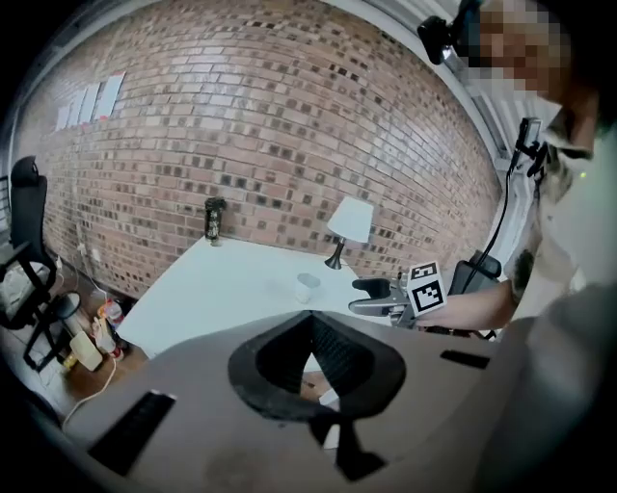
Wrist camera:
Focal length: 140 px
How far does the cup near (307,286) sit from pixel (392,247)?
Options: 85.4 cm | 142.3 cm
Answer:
85.4 cm
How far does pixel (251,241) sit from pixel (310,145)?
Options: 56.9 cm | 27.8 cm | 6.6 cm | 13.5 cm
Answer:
56.9 cm
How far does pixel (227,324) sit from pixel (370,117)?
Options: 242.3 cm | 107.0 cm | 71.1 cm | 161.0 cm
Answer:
107.0 cm
